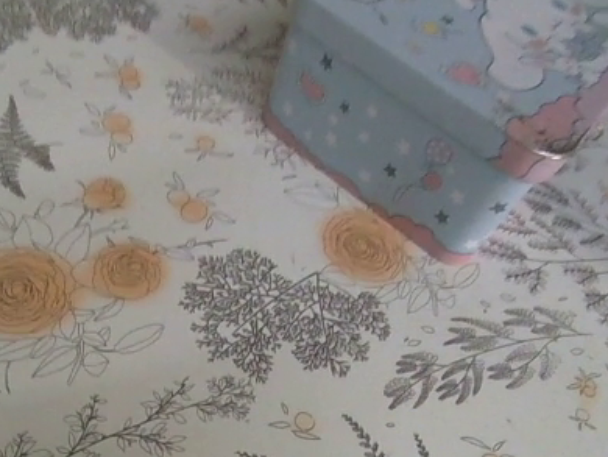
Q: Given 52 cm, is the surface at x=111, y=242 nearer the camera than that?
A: yes
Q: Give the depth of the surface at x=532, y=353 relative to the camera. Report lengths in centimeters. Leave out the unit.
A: 26.9
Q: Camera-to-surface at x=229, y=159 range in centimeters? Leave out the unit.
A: 28.9
